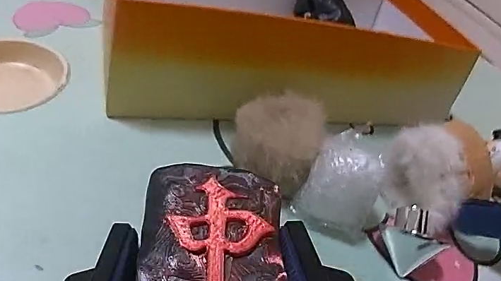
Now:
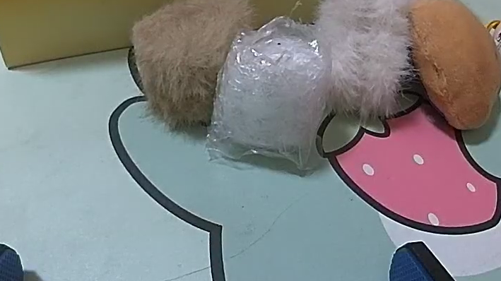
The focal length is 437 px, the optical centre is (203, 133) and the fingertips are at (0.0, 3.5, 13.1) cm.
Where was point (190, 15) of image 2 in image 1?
[283, 112]
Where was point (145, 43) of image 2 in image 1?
[253, 130]
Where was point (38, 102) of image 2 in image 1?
[139, 155]
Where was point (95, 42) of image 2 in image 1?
[188, 111]
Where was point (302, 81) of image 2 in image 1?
[372, 182]
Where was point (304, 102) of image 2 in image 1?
[367, 195]
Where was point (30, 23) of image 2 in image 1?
[142, 86]
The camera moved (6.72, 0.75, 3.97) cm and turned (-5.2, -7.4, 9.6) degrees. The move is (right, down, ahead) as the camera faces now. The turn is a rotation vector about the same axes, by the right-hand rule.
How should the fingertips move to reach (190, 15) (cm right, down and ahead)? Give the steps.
Same point in image 1: (283, 112)
Lens distortion: small
Without the rotation = (283, 112) rotated by (5.2, 7.4, -9.6) degrees = (336, 52)
Disparity in x = 336 - 190 = 146 px
Pixels from centre = 336 - 203 = 133 px
Depth = (focal length * move right - pixels from centre * move ahead) / disparity = (437 * 6.72 - 133 * 3.97) / 146 = (2936.64 - 528.01) / 146 = 2408.63 / 146 = 16.5 cm
Right of the camera = (x - centre x) * depth / focal length = (190 - 203) * 16.5 / 437 = -0.5 cm
Down from the camera = (y - centre y) * depth / focal length = (15 - 133) * 16.5 / 437 = -4.5 cm
From the fingertips = (right, down, depth) - fingertips = (-0.5, -4.5, 16.5) - (0.0, 3.5, 13.1) = (-0.5, -8.0, 3.4) cm
Between the fingers? no
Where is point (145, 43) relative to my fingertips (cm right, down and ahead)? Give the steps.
Same point in image 1: (253, 130)
Lens distortion: small
Without the rotation = (253, 130) rotated by (5.2, 7.4, -9.6) degrees = (307, 76)
Disparity in x = 307 - 145 = 162 px
Pixels from centre = 307 - 203 = 104 px
Depth = (focal length * move right - pixels from centre * move ahead) / disparity = (437 * 6.72 - 104 * 3.97) / 162 = (2936.64 - 412.88) / 162 = 2523.76 / 162 = 15.6 cm
Right of the camera = (x - centre x) * depth / focal length = (145 - 203) * 15.6 / 437 = -2.1 cm
Down from the camera = (y - centre y) * depth / focal length = (43 - 133) * 15.6 / 437 = -3.2 cm
From the fingertips = (right, down, depth) - fingertips = (-2.1, -3.2, 15.6) - (0.0, 3.5, 13.1) = (-2.1, -6.7, 2.5) cm
Between the fingers? no
